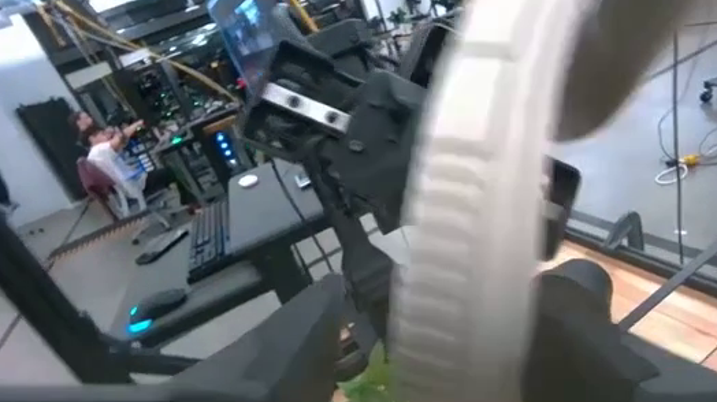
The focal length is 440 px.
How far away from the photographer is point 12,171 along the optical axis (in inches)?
196.54

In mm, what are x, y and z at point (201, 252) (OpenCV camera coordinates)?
(-379, 125, 1098)

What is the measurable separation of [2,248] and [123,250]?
392.3 cm

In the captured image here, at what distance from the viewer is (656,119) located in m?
2.943

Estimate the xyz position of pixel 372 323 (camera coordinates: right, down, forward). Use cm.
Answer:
(2.4, 20.0, 72.1)

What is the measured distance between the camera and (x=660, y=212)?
6.934ft

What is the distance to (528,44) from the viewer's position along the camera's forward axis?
0.084m

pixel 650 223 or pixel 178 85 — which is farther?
pixel 178 85

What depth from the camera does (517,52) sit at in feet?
0.274

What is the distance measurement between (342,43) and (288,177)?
3.003ft

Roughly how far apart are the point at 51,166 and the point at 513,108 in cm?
601.2

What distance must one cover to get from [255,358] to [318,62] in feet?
0.647

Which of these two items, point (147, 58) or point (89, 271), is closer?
point (89, 271)

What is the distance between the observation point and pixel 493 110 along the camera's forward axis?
0.082 m

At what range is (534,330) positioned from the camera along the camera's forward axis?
0.085 metres

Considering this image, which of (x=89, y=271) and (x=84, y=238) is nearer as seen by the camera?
(x=89, y=271)

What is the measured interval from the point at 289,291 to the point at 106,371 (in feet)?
1.569

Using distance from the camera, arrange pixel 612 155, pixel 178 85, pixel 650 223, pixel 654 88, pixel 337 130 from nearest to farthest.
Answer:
pixel 337 130 < pixel 650 223 < pixel 612 155 < pixel 654 88 < pixel 178 85

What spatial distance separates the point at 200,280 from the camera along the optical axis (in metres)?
1.048

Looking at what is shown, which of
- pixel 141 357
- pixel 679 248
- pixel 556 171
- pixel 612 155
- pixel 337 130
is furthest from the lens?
pixel 612 155

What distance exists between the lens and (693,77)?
3.222 metres

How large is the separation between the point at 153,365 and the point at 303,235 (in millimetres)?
423

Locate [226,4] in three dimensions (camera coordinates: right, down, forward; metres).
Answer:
(-0.317, -0.474, 1.102)
